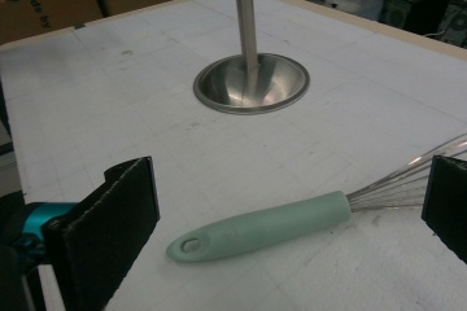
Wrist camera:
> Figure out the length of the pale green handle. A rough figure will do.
Approx. 12 centimeters.
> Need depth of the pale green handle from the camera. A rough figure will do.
Approx. 18 centimeters.
